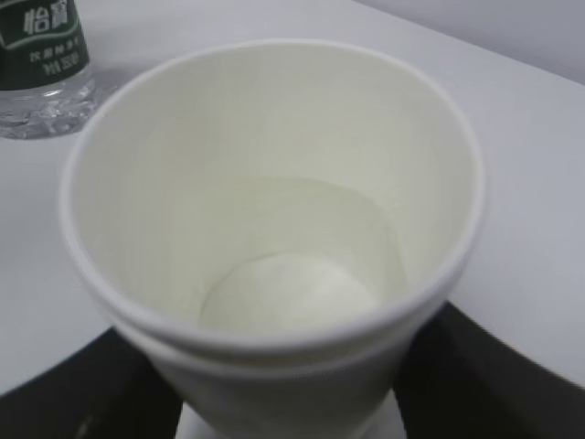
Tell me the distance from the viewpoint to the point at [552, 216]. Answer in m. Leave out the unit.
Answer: 0.206
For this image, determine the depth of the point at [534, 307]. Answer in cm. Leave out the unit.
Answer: 16.3
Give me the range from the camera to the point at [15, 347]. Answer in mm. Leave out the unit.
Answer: 140
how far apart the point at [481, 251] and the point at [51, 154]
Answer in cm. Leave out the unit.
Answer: 20.7
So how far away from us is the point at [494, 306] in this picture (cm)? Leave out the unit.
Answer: 16.3
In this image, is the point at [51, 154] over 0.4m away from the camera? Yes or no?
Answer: No.
